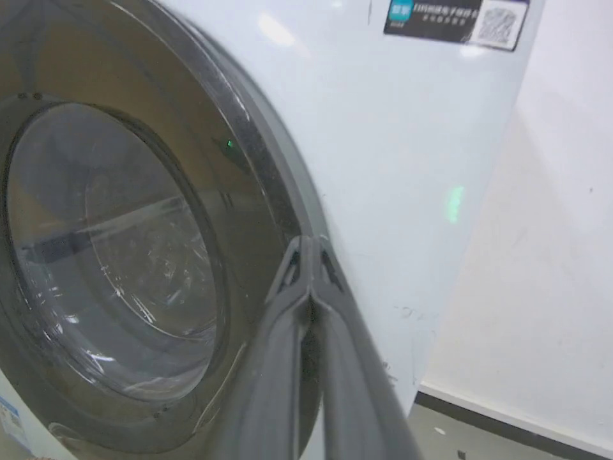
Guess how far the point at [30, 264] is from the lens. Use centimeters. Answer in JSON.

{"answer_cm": 34.7}

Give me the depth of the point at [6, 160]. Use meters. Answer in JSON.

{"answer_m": 0.289}

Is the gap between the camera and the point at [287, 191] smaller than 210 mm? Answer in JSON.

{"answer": true}

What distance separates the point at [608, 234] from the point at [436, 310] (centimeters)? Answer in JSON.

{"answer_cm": 58.1}

